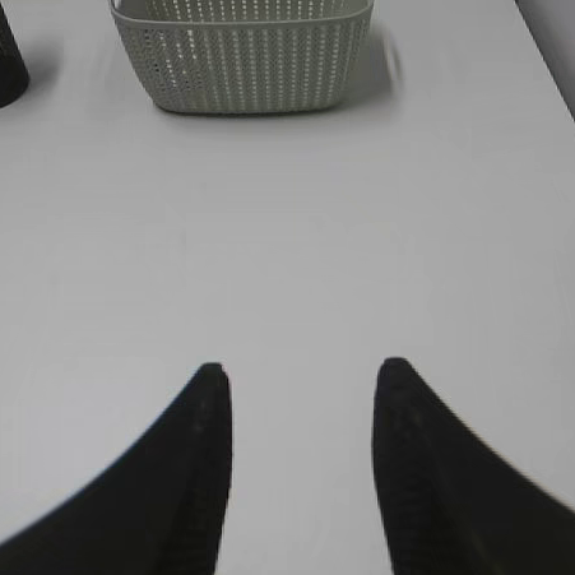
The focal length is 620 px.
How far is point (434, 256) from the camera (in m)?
0.440
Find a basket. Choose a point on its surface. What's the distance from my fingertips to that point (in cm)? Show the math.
Where the fingertips would meet: pixel (305, 412), depth ≈ 12.1 cm
Basket: pixel (204, 55), depth ≈ 49.0 cm
Forward = object depth - fingertip depth = 49.0 - 12.1 = 36.9 cm
Right of the fingertips ≈ -8.2 cm
Down from the fingertips ≈ -20.1 cm
Distance = √(forward² + right² + down²) = √(36.9² + (-8.2)² + (-20.1)²) = 42.8 cm
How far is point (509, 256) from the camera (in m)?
0.440
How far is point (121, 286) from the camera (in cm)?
42.1
